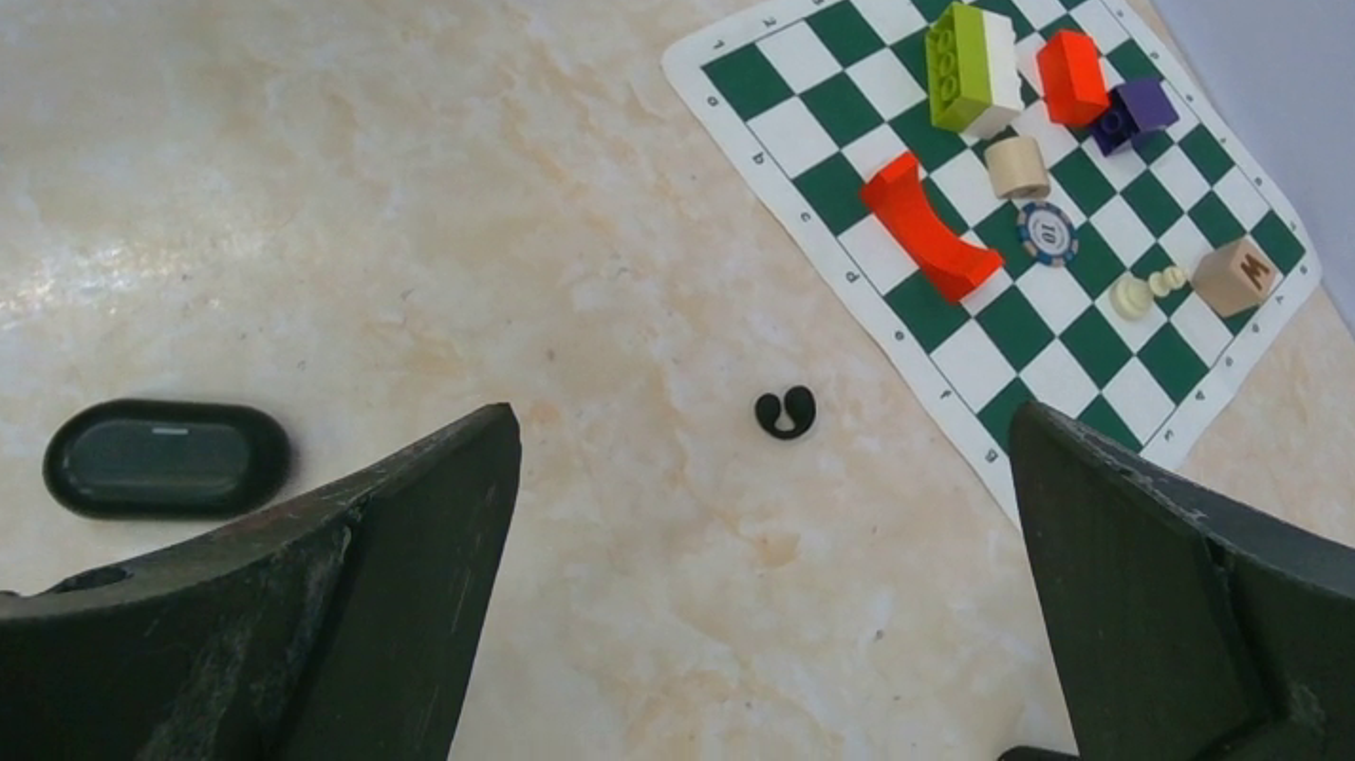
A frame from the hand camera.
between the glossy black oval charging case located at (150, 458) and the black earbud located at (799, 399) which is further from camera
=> the black earbud
